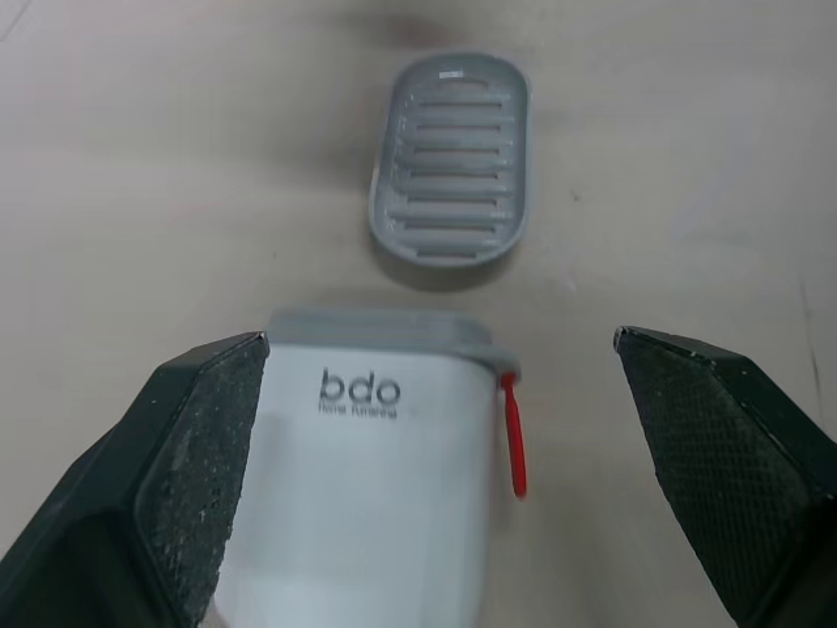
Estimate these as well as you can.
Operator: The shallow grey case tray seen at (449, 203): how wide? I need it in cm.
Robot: 5.4 cm or so.
